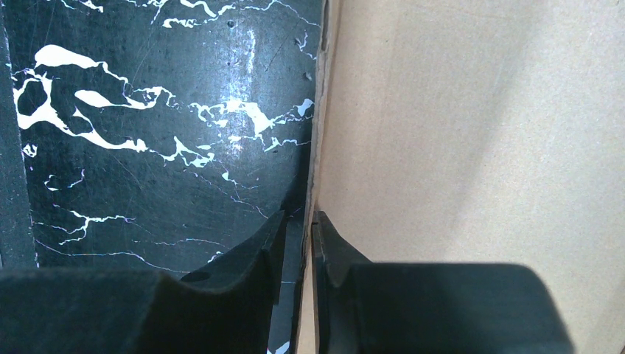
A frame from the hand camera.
The picture puts the spot at pixel column 399, row 95 at a depth of 0.132 metres.
The real-world distance between the spot at pixel column 252, row 31 and the spot at pixel column 125, row 112 is approximately 0.067 metres.
The camera sees the spot at pixel column 125, row 112 at a depth of 0.140 metres.
Measured in 3D, the distance from the spot at pixel column 371, row 66 to the spot at pixel column 177, row 82 is 0.082 metres.
